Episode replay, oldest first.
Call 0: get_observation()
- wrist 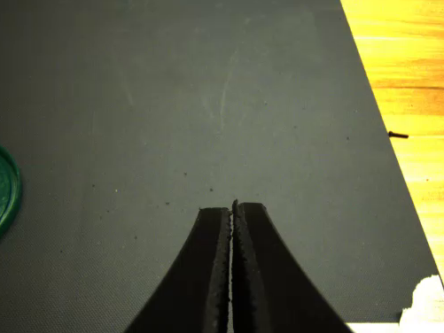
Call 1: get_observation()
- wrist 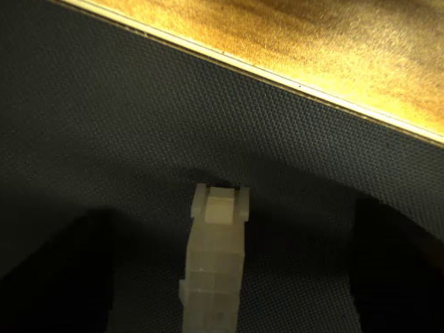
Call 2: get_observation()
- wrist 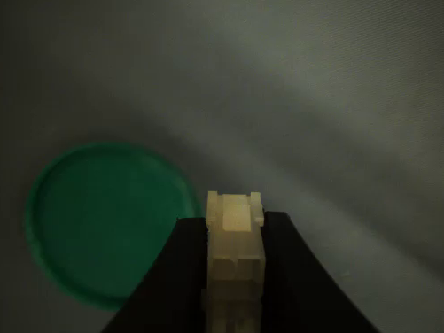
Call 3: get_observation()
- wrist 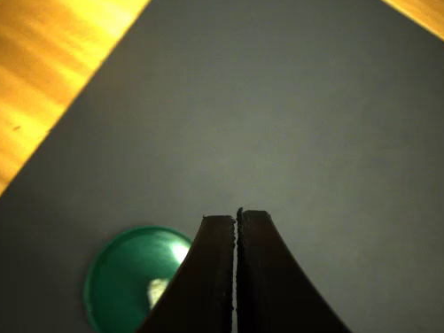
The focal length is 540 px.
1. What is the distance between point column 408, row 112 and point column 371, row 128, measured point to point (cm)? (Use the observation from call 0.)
3.1
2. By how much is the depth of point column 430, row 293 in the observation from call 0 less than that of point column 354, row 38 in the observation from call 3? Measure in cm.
7.3
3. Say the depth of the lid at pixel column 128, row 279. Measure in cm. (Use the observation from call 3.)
30.7
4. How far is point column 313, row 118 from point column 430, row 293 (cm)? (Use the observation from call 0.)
12.0
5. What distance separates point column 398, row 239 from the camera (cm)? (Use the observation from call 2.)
21.0
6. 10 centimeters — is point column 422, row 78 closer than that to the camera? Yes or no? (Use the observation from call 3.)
no
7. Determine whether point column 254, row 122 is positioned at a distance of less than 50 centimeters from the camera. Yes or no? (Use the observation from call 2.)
yes
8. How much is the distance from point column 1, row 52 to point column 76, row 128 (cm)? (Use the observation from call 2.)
4.0
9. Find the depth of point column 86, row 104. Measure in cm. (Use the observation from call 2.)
20.8
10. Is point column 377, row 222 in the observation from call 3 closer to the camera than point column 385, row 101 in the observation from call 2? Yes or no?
no
